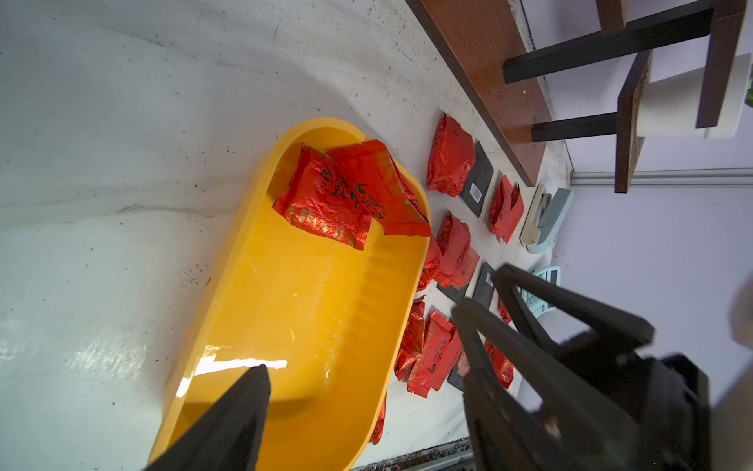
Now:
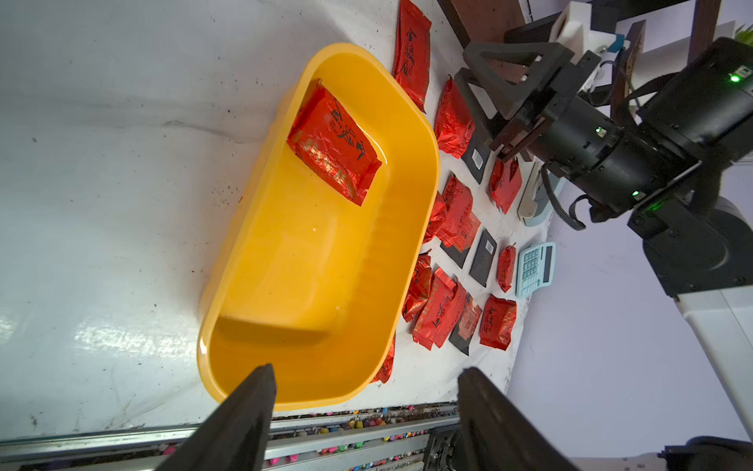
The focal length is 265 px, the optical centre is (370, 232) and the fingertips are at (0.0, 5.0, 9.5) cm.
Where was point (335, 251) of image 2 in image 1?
[320, 312]
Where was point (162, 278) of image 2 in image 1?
[121, 373]
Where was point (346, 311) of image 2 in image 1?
[332, 374]
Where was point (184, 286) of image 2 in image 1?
[147, 378]
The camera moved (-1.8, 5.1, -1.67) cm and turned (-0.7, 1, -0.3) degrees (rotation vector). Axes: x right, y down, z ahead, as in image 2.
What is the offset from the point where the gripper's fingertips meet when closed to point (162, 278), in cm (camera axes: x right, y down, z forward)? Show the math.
Match in image 1: (121, 373)
Lens distortion: small
Corrected for the turn = (121, 373) rotated by (0.7, -1, 0.3) degrees = (113, 370)
Shift in y = 370 - 278 = 92 px
Pixels from centre = 370 - 232 = 138 px
Depth = (focal length × move down - pixels from centre × move ahead) / shift = (265 × 5.1 - 138 × (-1.67)) / 92 = (1351.5 - (-230.46)) / 92 = 1581.96 / 92 = 17.2 cm
Right of the camera ≈ -13.5 cm
Down from the camera ≈ 2.8 cm
From the fingertips = (right, down, depth) - fingertips = (-13.5, 2.8, 17.2) - (0.0, 5.0, 9.5) = (-13.5, -2.2, 7.7) cm
Between the fingers? no
